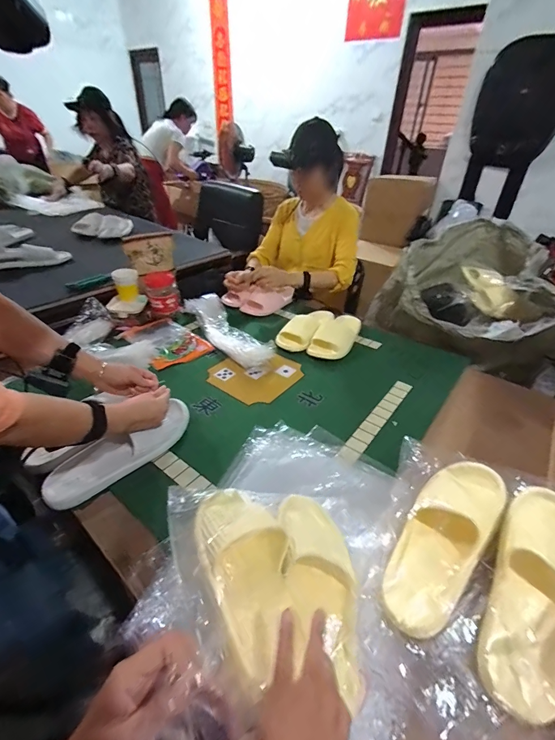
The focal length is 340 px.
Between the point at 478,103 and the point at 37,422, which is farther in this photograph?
the point at 478,103

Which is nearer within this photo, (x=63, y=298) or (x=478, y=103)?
(x=63, y=298)

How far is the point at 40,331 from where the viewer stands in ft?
1.941

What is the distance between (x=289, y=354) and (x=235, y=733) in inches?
29.27

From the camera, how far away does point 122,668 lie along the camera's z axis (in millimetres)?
261

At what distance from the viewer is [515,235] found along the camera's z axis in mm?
1111

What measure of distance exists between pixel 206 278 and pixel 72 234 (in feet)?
1.891

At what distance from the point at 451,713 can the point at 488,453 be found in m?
0.471

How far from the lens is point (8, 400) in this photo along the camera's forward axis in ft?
1.308

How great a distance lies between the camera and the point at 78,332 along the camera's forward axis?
0.941 m

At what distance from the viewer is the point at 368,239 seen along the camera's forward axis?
2290 mm

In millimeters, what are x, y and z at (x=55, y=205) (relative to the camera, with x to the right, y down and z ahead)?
(-1105, -817, 1709)

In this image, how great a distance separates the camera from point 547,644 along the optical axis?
39.3cm

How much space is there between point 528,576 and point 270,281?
97.2 centimetres

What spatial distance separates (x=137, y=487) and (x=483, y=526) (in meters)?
0.551

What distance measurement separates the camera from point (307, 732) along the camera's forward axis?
0.916ft

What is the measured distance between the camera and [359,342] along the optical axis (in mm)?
995

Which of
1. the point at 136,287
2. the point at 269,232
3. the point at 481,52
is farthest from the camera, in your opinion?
the point at 481,52

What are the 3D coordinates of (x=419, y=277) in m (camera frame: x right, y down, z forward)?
(0.498, -0.324, 1.199)

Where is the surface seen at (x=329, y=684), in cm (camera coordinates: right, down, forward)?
(4.6, 28.2, 30.8)

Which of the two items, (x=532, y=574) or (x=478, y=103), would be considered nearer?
(x=532, y=574)

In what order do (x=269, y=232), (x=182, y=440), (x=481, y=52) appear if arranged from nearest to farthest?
(x=182, y=440)
(x=269, y=232)
(x=481, y=52)

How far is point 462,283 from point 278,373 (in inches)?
26.54
